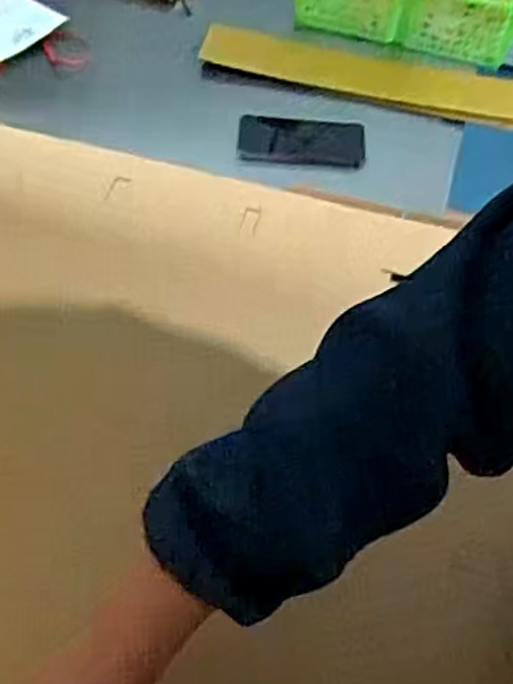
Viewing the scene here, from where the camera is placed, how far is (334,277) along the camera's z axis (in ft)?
2.459

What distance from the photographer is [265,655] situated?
1.610 ft

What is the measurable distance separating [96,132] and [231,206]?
349 millimetres

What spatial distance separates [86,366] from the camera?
66.0 cm

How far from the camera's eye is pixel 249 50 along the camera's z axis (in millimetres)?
993

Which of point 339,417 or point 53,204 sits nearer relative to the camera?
point 339,417

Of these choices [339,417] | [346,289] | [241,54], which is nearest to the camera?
[339,417]

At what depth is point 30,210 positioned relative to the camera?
0.760 meters

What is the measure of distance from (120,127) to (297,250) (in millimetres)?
386

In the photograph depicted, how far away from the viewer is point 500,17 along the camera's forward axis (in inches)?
40.40

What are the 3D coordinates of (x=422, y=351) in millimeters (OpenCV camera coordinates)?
(85, 5, 380)

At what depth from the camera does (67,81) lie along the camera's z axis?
3.344ft

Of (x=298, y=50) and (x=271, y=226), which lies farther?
(x=298, y=50)

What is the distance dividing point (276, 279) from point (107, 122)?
427 millimetres

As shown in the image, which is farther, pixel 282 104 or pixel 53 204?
pixel 282 104

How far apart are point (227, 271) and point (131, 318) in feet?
0.378

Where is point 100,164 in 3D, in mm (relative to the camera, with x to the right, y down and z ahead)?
(-165, -188, 794)

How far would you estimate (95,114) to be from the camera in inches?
40.26

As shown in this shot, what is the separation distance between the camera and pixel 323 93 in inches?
40.00

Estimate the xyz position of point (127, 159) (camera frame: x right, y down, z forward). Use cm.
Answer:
(-13.8, -19.4, 80.0)

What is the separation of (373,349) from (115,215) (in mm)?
464

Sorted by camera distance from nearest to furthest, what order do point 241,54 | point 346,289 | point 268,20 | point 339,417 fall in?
point 339,417 → point 346,289 → point 241,54 → point 268,20

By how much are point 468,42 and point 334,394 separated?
0.835 meters
